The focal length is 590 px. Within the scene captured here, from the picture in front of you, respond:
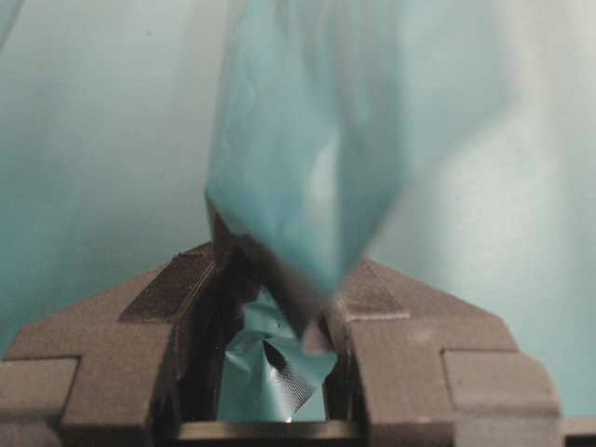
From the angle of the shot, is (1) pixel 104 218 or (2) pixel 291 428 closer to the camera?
(2) pixel 291 428

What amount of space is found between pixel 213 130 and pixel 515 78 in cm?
11.2

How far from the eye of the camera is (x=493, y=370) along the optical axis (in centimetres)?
7.9

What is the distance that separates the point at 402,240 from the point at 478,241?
0.080 feet

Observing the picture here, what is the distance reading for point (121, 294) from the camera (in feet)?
0.342

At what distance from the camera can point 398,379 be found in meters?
0.079

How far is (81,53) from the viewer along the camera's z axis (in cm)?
21.6

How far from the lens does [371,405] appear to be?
0.075 m

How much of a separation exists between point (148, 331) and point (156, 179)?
114 millimetres

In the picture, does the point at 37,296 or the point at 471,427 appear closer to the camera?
the point at 471,427

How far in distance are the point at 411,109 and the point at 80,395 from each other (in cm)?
16.8

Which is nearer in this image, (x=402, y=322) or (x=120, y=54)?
(x=402, y=322)

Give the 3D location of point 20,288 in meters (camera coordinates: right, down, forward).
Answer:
(-0.082, 0.021, 0.181)

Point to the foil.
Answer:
[306,140]

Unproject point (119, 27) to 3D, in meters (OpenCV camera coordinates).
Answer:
(-0.063, -0.072, 0.221)

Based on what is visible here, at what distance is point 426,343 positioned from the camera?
0.085 m

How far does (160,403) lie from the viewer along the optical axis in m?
0.081

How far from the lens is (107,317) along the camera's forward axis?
0.306 ft
